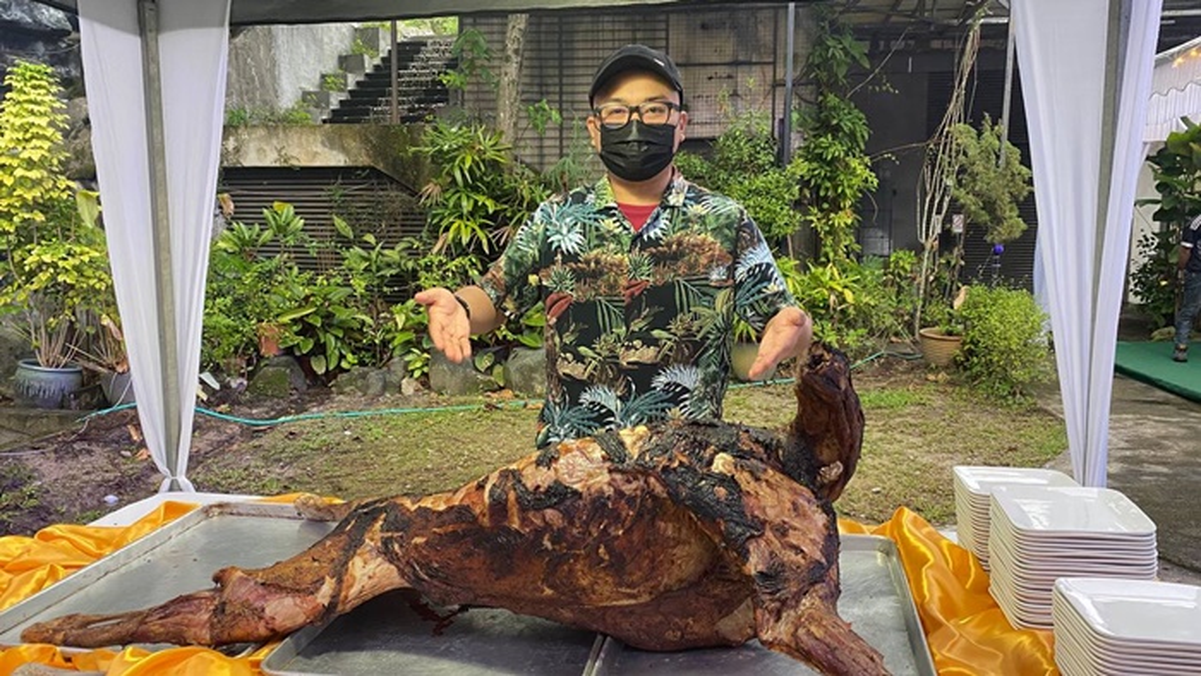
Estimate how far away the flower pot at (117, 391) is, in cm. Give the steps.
Edges: (102, 388), (133, 388)
True size ≈ 23.4 cm
Size in the image = 133 - 102 = 31 px
Focal length ≈ 880 px
Depth = focal length * true size / size in the image = 880 * 23.4 / 31 = 664.3 cm
